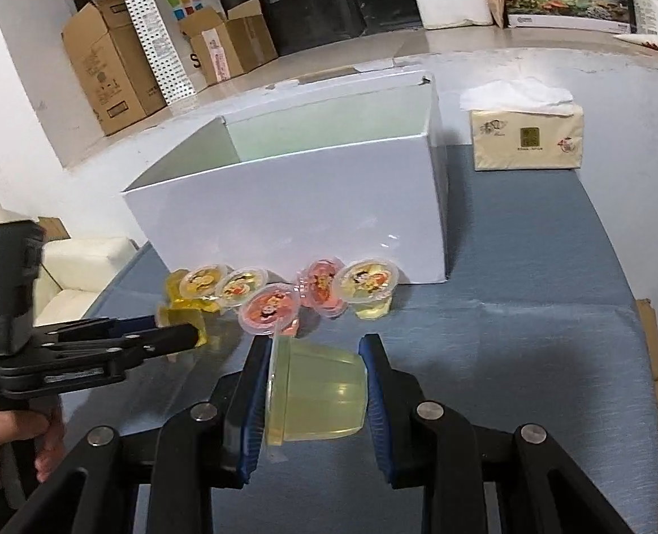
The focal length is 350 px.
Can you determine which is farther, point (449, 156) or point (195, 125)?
point (195, 125)

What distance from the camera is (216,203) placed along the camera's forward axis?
0.258 metres

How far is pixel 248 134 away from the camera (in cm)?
43.3

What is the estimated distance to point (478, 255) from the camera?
26.6 centimetres

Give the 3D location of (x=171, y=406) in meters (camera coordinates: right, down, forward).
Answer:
(-0.119, 0.108, 0.231)

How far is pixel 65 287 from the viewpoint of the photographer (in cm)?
105.0

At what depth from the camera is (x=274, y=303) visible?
0.246 metres

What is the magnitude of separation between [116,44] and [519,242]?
0.950m

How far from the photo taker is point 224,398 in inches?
3.35

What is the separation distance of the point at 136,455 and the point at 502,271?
0.258 meters

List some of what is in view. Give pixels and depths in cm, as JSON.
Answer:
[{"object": "pale green jelly cup", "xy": [320, 403], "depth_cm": 9.4}, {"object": "tissue pack", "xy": [526, 137], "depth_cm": 30.9}, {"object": "blue cloth", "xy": [518, 329], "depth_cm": 20.5}, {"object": "white box", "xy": [297, 216], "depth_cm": 24.6}]

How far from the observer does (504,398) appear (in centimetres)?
17.4

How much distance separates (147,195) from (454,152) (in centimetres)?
36.0

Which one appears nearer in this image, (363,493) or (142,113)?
(363,493)

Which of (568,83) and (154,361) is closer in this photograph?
(154,361)

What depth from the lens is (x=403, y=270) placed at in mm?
256

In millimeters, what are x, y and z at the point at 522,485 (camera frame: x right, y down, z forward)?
(40, 45, 53)

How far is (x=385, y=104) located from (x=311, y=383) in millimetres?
347
